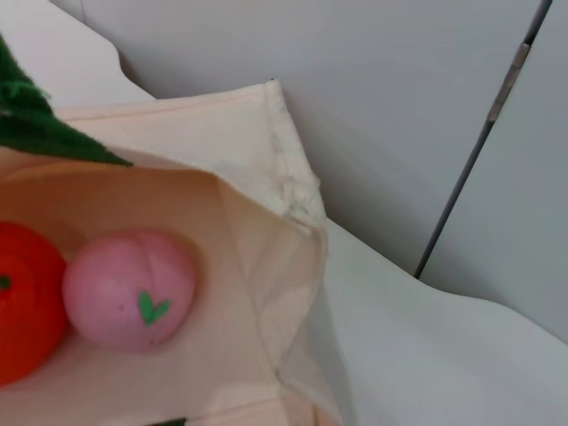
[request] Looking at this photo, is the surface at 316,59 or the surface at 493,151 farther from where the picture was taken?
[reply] surface at 316,59
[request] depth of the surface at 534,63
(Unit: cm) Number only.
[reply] 25
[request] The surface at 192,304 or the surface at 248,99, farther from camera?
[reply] surface at 248,99
